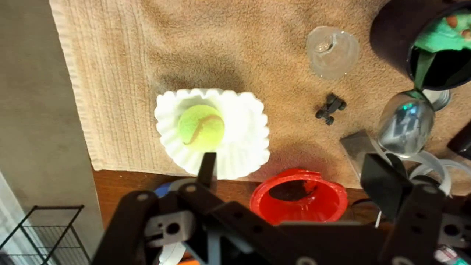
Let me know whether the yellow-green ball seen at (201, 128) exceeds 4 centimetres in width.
yes
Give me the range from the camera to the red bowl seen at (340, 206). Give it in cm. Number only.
41.9
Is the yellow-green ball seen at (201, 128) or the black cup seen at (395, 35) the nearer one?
black cup
